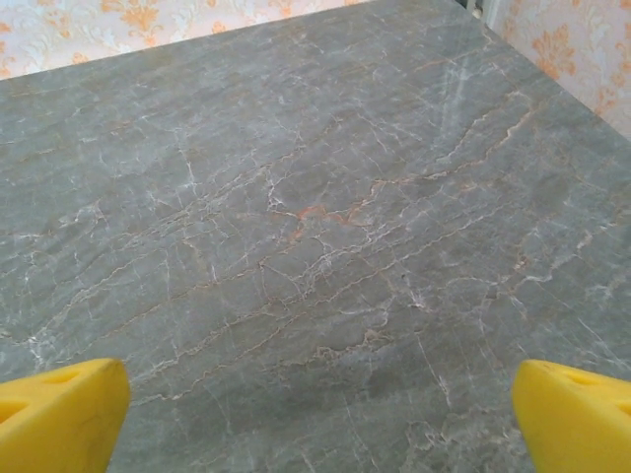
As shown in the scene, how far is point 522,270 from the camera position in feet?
0.623

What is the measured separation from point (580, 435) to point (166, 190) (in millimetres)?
240

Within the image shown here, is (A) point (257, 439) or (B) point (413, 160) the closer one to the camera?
(A) point (257, 439)

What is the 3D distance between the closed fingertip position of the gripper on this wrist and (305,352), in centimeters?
8.4

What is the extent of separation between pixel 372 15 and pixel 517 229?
278 mm

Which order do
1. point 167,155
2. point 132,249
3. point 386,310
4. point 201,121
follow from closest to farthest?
1. point 386,310
2. point 132,249
3. point 167,155
4. point 201,121

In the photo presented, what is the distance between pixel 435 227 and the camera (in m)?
0.211

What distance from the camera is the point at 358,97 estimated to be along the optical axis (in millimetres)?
293

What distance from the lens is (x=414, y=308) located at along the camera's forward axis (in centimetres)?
18.3

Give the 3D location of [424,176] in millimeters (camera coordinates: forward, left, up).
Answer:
(235, -64, 34)

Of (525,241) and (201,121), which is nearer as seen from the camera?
(525,241)

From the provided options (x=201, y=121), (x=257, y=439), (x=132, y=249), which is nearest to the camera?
(x=257, y=439)

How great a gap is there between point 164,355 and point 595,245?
0.220m

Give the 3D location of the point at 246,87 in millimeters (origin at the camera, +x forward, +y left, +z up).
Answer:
(316, 60, 120)

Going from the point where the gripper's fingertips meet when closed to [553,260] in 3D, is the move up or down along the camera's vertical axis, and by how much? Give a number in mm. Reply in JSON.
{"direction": "up", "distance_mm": 21}

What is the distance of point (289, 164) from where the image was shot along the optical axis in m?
0.253

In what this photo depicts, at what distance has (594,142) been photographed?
0.789 ft

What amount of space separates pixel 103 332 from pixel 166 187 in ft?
0.326

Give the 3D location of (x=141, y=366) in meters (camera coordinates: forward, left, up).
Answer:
(0.177, 0.082, -0.062)

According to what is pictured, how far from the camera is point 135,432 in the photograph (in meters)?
0.160

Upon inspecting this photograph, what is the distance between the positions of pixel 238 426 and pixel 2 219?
8.33 inches

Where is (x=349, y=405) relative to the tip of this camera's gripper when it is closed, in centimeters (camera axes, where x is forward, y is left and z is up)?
(6.6, -1.2, -3.6)

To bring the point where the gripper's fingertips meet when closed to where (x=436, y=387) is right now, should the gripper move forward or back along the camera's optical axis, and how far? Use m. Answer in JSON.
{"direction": "forward", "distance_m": 0.067}

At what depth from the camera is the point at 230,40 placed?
0.371m

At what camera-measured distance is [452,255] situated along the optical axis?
0.199 metres

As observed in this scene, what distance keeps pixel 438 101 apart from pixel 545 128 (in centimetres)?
7.4

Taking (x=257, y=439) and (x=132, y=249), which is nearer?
(x=257, y=439)
